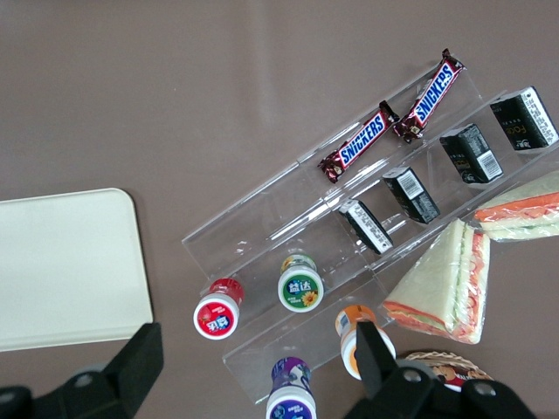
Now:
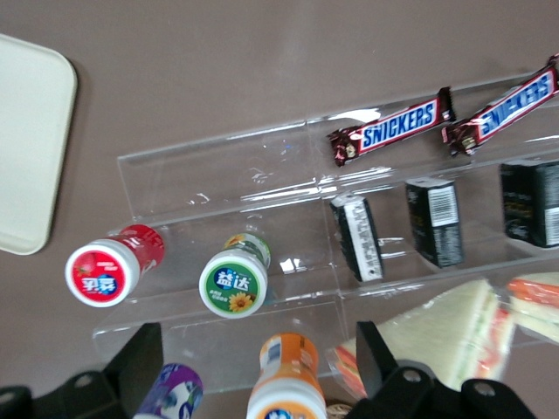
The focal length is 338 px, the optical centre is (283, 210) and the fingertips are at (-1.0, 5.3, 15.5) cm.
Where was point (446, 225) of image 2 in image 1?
[418, 195]
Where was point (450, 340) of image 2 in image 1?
[445, 265]
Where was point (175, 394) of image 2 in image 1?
[294, 373]
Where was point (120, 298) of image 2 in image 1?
[234, 327]
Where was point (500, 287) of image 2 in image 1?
[470, 219]
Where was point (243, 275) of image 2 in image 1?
[304, 280]
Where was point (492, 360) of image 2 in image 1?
[477, 267]
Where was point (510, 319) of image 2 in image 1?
[484, 237]
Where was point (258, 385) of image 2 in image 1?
[342, 341]
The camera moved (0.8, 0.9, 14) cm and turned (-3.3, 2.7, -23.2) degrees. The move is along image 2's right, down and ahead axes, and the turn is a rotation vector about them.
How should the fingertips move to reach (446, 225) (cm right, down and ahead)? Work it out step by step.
Match in image 1: (418, 195)
Lens distortion: small
Corrected for the turn = (418, 195) rotated by (3.3, -2.7, 23.2) degrees = (399, 227)
Parallax in x = 399 - 446 = -47 px
Pixels from centre = 399 - 283 = 116 px
Depth = (focal length × move right - pixels from centre × move ahead) / parallax = (338 × 0.8 - 116 × 14) / (-47) = (270.4 - 1624) / (-47) = -1353.6 / (-47) = 28.8 cm
Right of the camera ≈ 14.0 cm
Down from the camera ≈ 1.3 cm
Offset = (right, down, depth) - fingertips = (14.0, 1.3, 28.8) - (-1.0, 5.3, 15.5) = (15.0, -4.0, 13.3) cm
Would closing now pinch that exact spot? no
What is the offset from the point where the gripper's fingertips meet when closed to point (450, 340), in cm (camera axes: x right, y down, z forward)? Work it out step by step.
Match in image 1: (445, 265)
Lens distortion: small
Corrected for the turn = (445, 265) rotated by (3.3, -2.7, 23.2) degrees = (395, 299)
Parallax in x = 395 - 450 = -55 px
Pixels from centre = 395 - 283 = 112 px
Depth = (focal length × move right - pixels from centre × move ahead) / parallax = (338 × 0.8 - 112 × 14) / (-55) = (270.4 - 1568) / (-55) = -1297.6 / (-55) = 23.6 cm
Right of the camera ≈ 11.8 cm
Down from the camera ≈ 9.3 cm
Offset = (right, down, depth) - fingertips = (11.8, 9.3, 23.6) - (-1.0, 5.3, 15.5) = (12.8, 4.0, 8.1) cm
Would closing now pinch that exact spot? no
